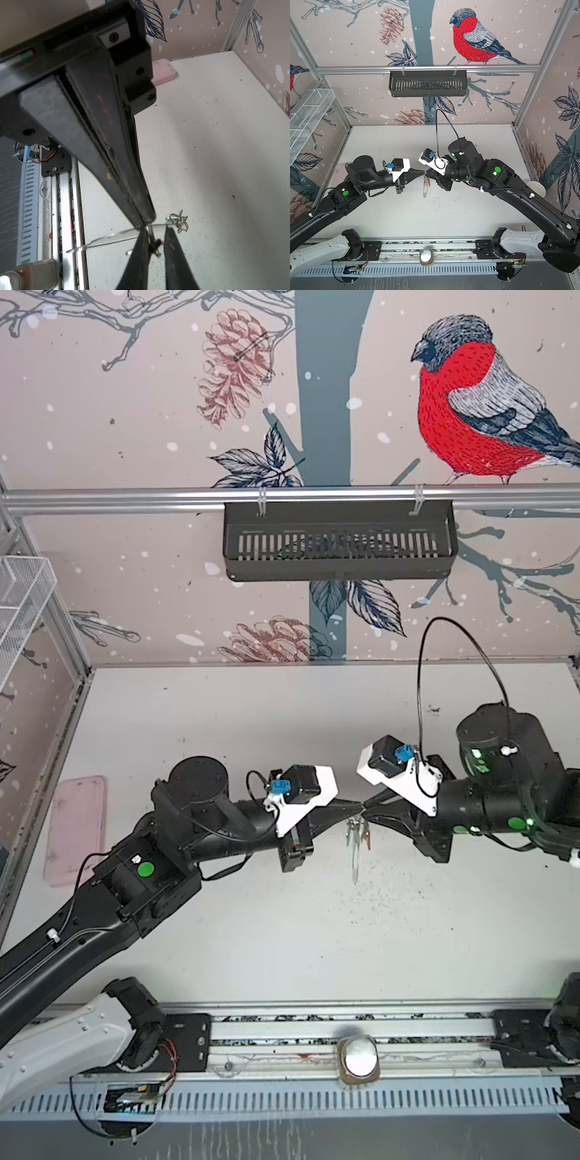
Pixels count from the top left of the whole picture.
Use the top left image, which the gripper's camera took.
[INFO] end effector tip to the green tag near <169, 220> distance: 311 mm
